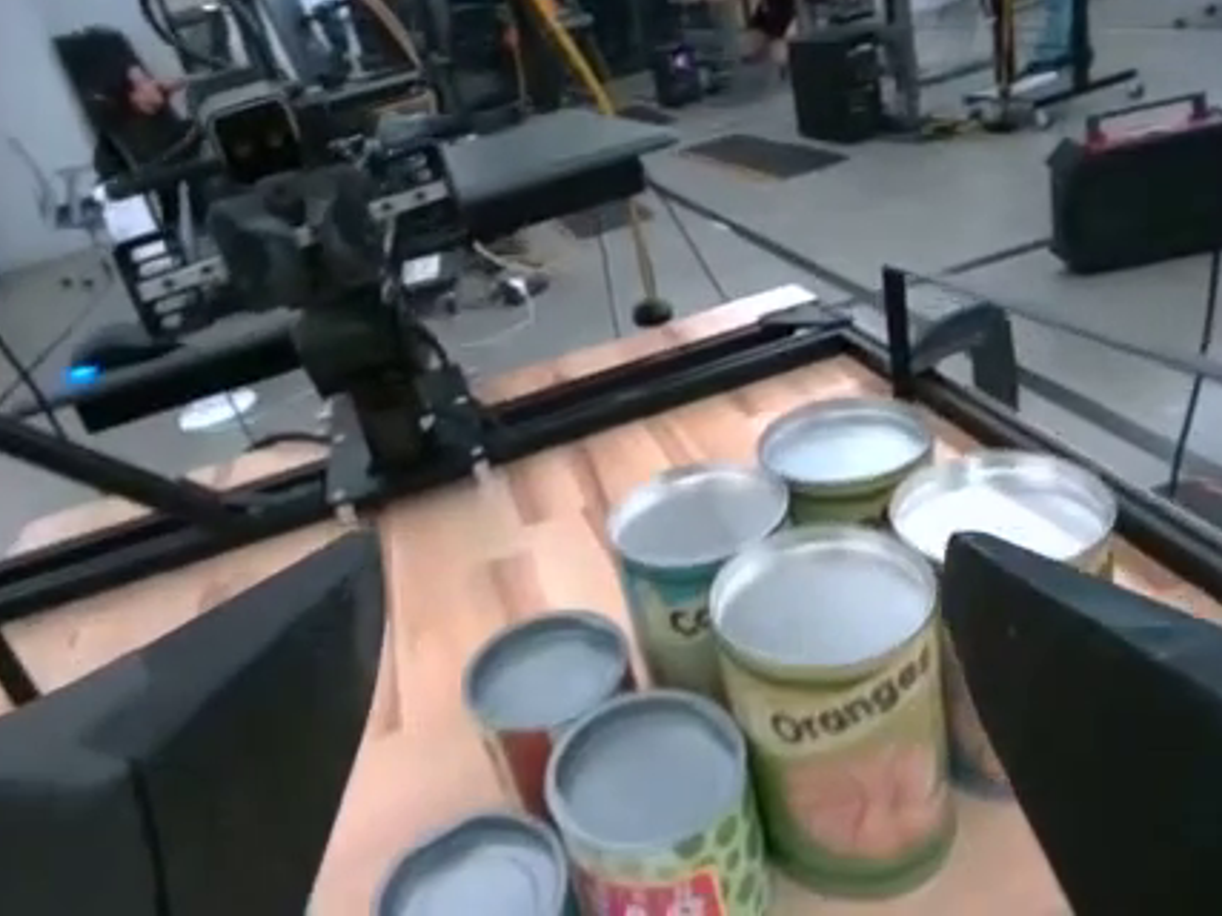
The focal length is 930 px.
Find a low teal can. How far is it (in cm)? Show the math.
Position in the image: (702, 510)
Edges: (646, 662), (716, 465)
Size in pixels = √((716 - 646)² + (662 - 465)²) = 209 px
True size ≈ 7.9 cm
Distance = focal length · true size / size in pixels = 930 · 7.9 / 209 = 35.2 cm
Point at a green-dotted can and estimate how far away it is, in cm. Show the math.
Position in the image: (822, 596)
Edges: (737, 719), (939, 704)
Size in pixels = √((939 - 737)² + (719 - 704)²) = 203 px
True size ≈ 6.3 cm
Distance = focal length · true size / size in pixels = 930 · 6.3 / 203 = 28.9 cm
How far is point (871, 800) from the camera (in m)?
0.273
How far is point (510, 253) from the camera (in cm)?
367.4
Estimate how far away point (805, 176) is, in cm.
416.6
